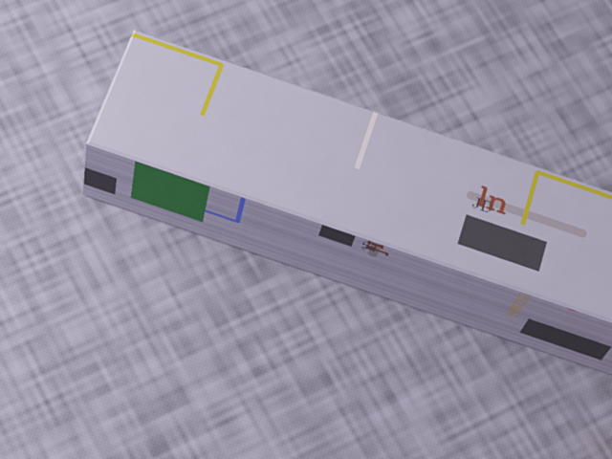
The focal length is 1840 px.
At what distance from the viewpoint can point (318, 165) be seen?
587mm

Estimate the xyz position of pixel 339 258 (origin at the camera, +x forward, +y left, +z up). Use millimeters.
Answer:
(596, -11, -9)

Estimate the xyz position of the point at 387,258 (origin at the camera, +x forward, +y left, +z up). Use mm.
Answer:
(586, -26, -9)

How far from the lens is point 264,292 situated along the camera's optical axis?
0.61 meters

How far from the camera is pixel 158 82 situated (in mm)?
591

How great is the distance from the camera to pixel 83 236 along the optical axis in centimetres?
60.6

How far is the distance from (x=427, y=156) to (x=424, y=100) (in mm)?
57

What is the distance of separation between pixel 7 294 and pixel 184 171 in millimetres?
71

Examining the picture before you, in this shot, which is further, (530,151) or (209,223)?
(530,151)

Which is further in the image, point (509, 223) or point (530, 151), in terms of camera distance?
point (530, 151)

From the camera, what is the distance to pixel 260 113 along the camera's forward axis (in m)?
0.59

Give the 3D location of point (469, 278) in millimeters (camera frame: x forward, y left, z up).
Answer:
(581, -52, -16)

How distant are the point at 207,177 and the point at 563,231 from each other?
0.378ft

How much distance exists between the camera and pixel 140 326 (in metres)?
0.59

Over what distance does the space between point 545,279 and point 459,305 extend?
3.3 cm

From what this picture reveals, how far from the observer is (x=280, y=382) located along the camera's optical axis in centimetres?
59.3

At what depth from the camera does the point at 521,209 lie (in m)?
0.59

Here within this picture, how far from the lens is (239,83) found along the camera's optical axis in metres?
0.59

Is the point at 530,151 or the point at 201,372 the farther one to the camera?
the point at 530,151

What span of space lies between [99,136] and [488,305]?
135 millimetres

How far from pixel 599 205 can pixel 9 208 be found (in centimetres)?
19.3
